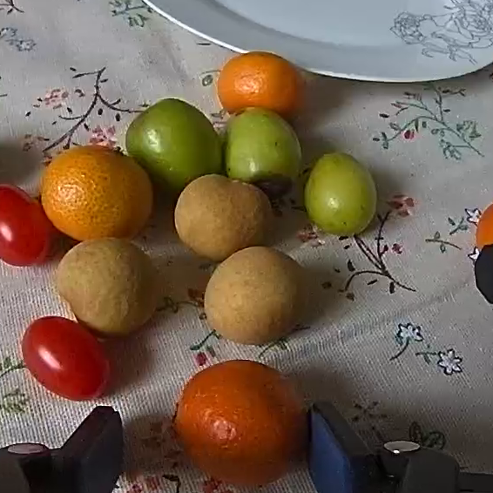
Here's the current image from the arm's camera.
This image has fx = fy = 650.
<question>Reading this image like a line of English text, which would you reach first, the orange at (239, 422) or the tomato at (64, 355)?
A. the orange B. the tomato</question>
<answer>B</answer>
<question>To swap the orange at (239, 422) and the tomato at (64, 355), which way should someone at the camera slide the orange at (239, 422), right or left?
A. left B. right</question>
<answer>A</answer>
